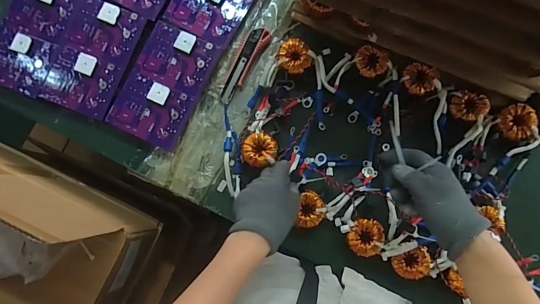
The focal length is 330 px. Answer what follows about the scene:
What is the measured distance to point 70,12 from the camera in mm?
590

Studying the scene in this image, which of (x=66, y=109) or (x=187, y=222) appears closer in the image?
(x=66, y=109)

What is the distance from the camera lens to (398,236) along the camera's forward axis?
50.8cm

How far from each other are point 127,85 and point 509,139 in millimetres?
637

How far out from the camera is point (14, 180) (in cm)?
50.9

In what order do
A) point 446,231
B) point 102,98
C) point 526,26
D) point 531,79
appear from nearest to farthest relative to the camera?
1. point 446,231
2. point 526,26
3. point 531,79
4. point 102,98

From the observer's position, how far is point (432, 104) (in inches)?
21.99

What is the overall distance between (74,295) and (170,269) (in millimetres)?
342

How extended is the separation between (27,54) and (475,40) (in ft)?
2.356

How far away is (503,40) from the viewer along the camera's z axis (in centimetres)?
44.8

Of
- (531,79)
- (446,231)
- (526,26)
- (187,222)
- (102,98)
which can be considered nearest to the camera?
(446,231)

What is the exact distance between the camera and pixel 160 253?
2.680ft

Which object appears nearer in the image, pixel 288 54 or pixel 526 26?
pixel 526 26

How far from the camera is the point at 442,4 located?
1.377 feet

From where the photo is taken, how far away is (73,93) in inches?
22.73

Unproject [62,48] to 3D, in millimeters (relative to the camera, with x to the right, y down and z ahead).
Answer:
(-366, -183, 580)

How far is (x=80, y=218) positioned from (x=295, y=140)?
334 millimetres

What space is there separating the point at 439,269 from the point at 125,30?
0.650 meters

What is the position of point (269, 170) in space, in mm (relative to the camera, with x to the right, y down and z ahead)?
(0, 28, 481)

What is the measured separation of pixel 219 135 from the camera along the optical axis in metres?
0.581

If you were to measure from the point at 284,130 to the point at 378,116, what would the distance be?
6.30 inches

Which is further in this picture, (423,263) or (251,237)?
(423,263)

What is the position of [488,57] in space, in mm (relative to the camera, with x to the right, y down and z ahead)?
(320, -138, 482)
